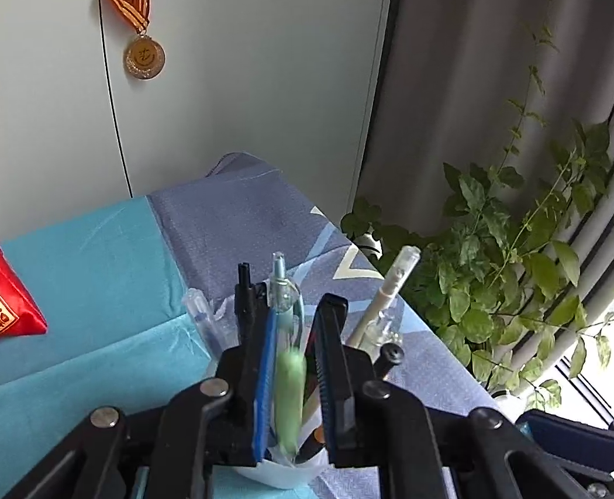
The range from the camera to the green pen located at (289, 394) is 4.6 inches.
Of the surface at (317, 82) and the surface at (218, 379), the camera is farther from the surface at (317, 82).
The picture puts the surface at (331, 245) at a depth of 13.4 inches.
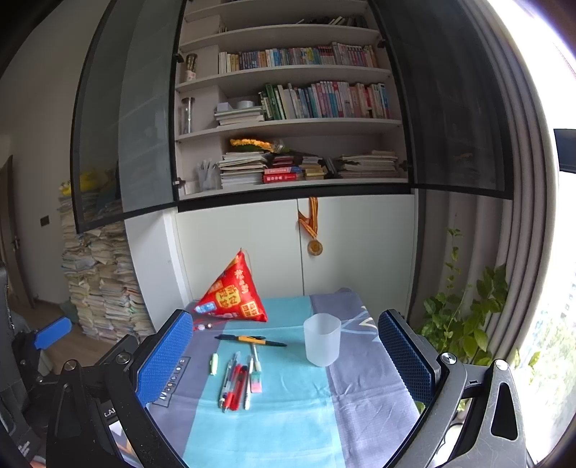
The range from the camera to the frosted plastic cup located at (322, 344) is 15.9 inches.
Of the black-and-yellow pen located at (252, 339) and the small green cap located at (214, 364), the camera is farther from the black-and-yellow pen.
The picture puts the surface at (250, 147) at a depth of 35.6 inches.
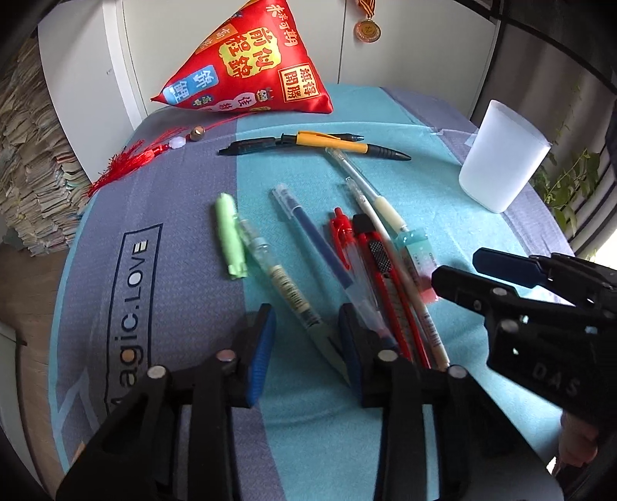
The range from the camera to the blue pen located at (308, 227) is 6.0 inches.
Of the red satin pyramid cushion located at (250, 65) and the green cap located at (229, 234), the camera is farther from the red satin pyramid cushion.
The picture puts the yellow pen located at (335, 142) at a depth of 7.8 inches.
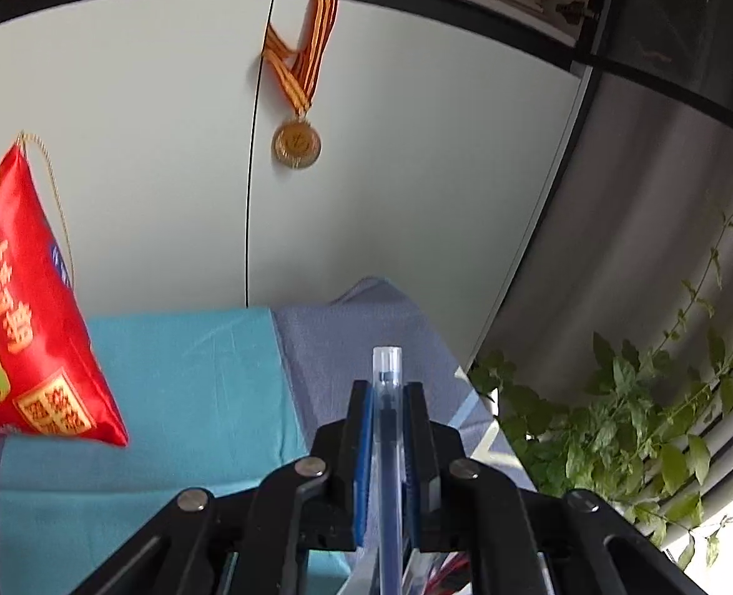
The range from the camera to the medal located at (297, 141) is 17.8 inches.
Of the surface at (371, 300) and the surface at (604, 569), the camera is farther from the surface at (371, 300).
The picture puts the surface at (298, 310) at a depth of 14.8 inches.
